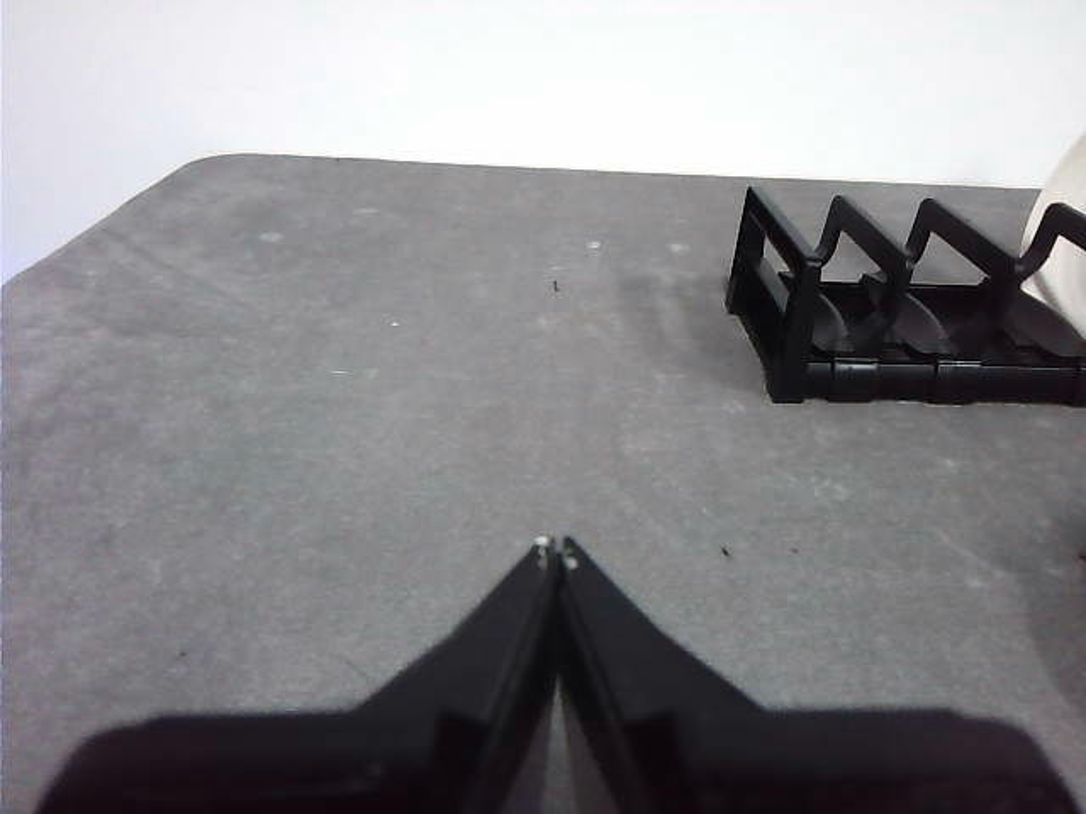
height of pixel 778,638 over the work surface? 0.0 inches
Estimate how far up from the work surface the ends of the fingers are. 4.6 inches
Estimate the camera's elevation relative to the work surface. 8.4 inches
